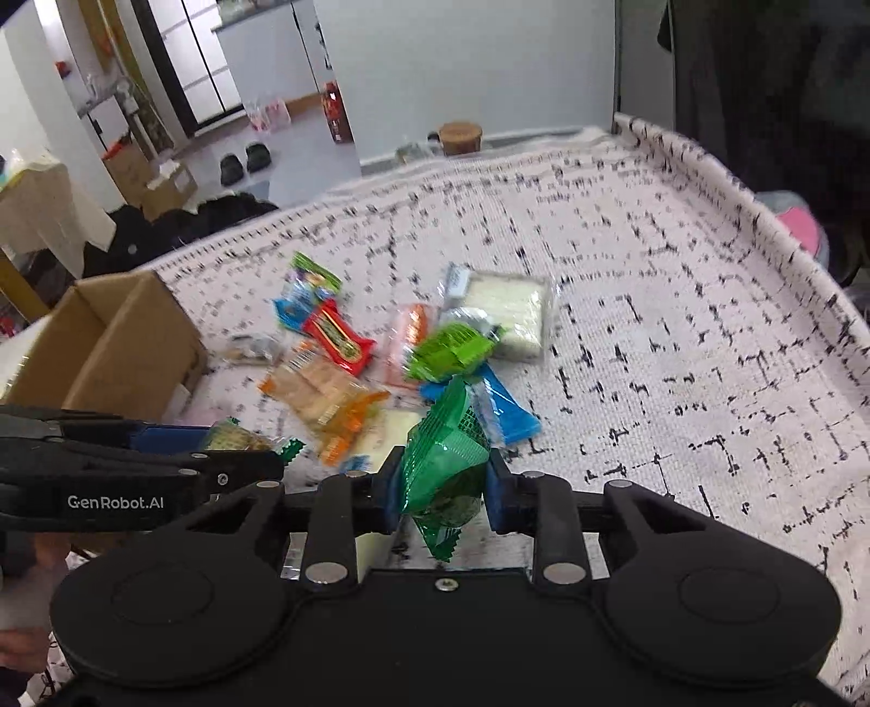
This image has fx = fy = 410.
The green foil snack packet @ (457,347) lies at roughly 213 millimetres from the camera.
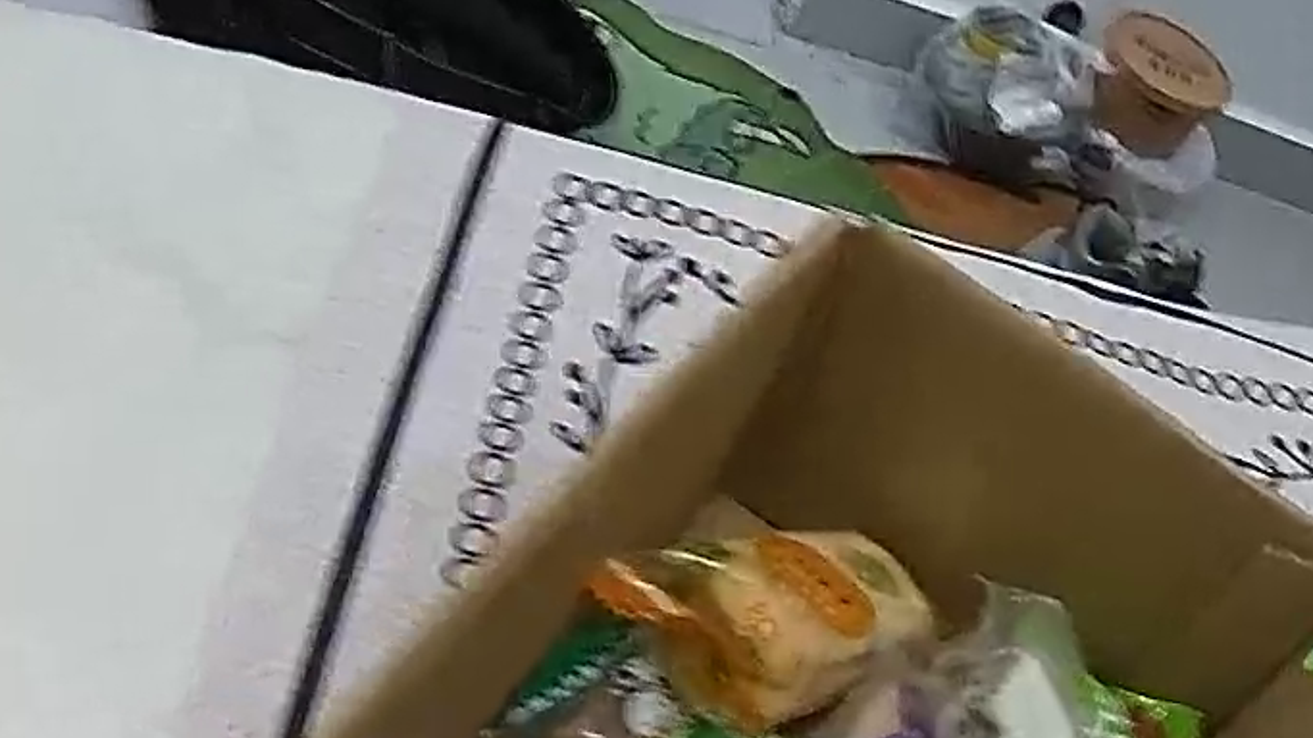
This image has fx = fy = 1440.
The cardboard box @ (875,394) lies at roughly 347 millimetres from the camera.
